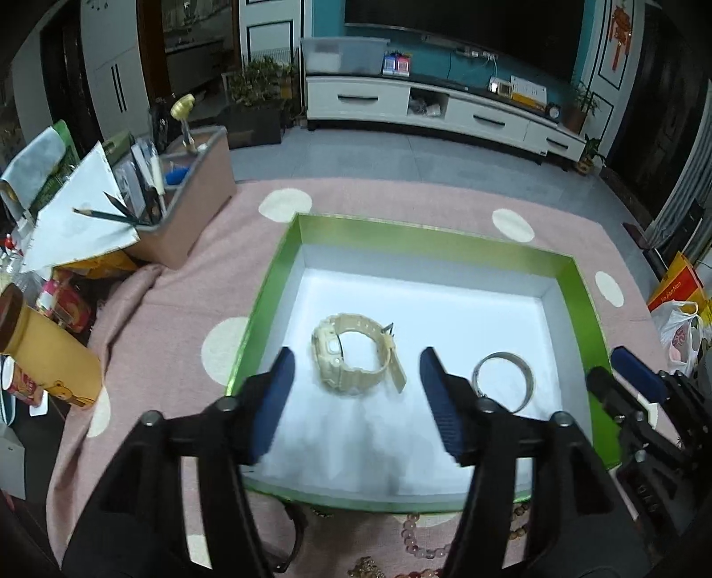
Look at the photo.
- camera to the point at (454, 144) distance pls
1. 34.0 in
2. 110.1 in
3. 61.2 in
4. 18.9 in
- 3. 61.2 in
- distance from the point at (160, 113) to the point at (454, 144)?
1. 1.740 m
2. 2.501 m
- 1. 1.740 m
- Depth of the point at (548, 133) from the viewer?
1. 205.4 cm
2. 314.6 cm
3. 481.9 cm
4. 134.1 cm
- 4. 134.1 cm
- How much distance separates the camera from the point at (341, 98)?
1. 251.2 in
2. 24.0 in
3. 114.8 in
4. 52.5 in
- 4. 52.5 in
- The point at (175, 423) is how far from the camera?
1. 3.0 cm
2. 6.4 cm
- 2. 6.4 cm
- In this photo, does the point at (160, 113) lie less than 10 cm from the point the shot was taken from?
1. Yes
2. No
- 2. No
